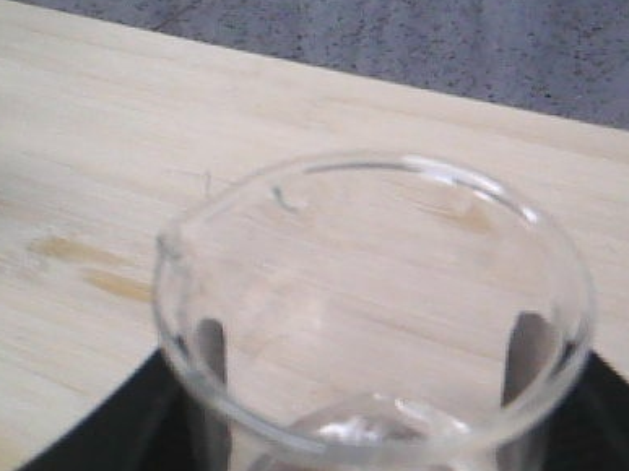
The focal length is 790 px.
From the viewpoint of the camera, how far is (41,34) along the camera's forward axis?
275mm

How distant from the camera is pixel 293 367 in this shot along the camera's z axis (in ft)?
0.424

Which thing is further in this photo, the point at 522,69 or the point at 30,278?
the point at 522,69

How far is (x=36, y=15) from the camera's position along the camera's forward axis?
288 millimetres

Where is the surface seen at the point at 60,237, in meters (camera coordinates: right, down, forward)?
(-0.059, 0.000, 0.193)

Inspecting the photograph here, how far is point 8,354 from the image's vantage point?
0.541ft

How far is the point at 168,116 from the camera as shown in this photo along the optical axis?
235 millimetres

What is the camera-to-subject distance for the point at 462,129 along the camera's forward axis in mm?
223

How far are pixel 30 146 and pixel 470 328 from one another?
0.490 ft

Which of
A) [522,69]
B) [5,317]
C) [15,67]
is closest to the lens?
[5,317]

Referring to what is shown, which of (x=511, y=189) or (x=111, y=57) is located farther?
(x=111, y=57)

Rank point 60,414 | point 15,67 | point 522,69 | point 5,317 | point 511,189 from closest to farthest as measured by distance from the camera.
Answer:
point 60,414
point 5,317
point 511,189
point 15,67
point 522,69

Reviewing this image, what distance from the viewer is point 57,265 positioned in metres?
0.185

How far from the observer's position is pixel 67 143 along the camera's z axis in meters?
0.225

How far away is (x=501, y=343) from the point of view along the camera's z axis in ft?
0.391

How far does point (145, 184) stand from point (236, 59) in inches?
2.81

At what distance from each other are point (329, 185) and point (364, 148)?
0.112 meters

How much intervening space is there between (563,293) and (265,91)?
123 mm

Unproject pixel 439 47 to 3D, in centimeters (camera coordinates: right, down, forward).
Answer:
(4.9, -7.3, 30.3)

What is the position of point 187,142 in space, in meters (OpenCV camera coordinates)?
(-0.035, -0.026, 0.223)

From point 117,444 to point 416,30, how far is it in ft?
0.860

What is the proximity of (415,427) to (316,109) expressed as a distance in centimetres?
12.4
